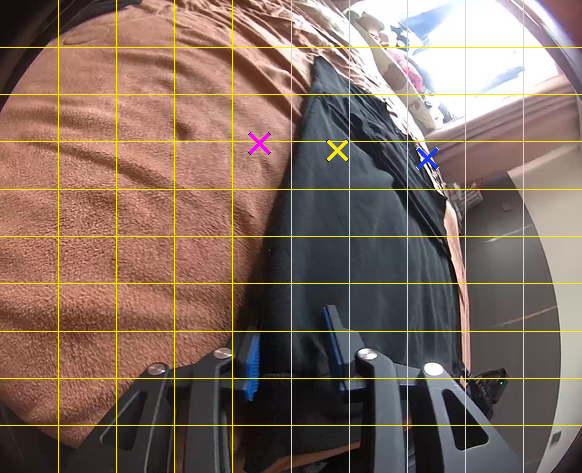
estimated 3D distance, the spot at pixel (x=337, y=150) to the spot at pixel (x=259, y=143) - 10.0 centimeters
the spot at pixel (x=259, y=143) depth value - 14.8 centimeters
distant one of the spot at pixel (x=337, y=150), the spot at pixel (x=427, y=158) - The spot at pixel (x=427, y=158)
